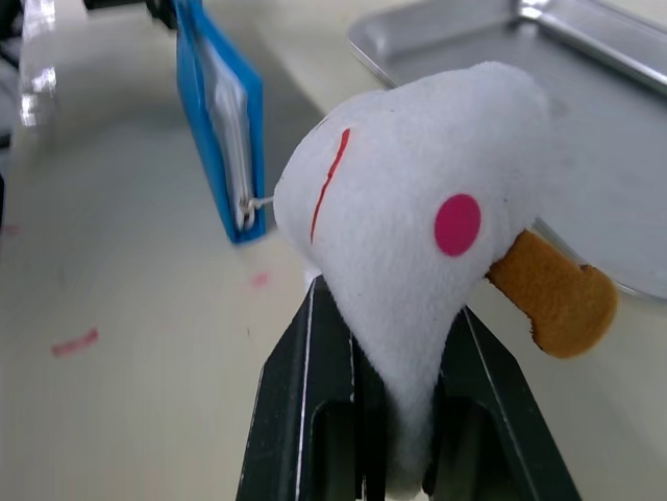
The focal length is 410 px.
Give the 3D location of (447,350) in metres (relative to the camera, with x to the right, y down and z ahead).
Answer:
(0.018, 0.016, 0.064)

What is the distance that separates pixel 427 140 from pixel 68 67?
413 mm

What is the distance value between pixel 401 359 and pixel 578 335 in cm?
3.5

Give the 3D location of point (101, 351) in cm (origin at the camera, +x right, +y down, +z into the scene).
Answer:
(-10.5, 4.7, 18.7)

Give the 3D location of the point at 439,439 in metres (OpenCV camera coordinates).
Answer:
(0.016, 0.028, 0.060)

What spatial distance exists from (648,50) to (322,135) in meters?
0.317

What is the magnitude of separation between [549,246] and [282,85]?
0.928 feet

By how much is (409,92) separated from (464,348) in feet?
0.162

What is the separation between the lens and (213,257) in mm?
216

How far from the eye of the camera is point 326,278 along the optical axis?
7.0 centimetres

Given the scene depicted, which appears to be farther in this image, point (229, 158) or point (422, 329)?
point (229, 158)

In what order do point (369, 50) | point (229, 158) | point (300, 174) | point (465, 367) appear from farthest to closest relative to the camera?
point (369, 50) > point (229, 158) > point (300, 174) > point (465, 367)

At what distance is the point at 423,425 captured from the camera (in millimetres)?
61

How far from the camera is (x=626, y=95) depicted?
0.276 metres

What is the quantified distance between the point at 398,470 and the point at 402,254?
0.033 m

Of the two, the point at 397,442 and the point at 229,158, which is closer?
the point at 397,442

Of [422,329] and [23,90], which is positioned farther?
[23,90]

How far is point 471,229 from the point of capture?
67 mm

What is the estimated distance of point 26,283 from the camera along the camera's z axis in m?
0.214

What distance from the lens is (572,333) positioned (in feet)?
0.234

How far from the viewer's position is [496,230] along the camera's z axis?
2.75 inches

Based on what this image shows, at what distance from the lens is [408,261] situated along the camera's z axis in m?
0.063

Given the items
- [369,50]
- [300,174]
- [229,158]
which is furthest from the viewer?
[369,50]
